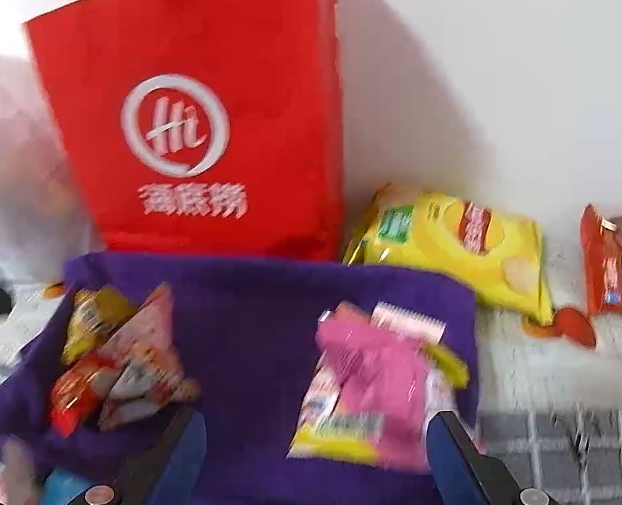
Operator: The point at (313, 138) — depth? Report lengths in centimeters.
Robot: I'd estimate 26.4 centimeters.
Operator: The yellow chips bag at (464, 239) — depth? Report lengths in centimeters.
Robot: I'd estimate 34.0 centimeters.
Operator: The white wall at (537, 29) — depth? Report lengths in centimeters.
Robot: I'd estimate 28.2 centimeters.
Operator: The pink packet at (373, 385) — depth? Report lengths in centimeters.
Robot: I'd estimate 20.3 centimeters.
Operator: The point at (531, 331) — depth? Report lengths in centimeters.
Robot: I'd estimate 31.1 centimeters.
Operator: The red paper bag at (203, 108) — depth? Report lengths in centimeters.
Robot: I'd estimate 26.3 centimeters.
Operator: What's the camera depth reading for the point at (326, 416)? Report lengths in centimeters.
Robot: The point at (326, 416) sits about 21.5 centimeters away.
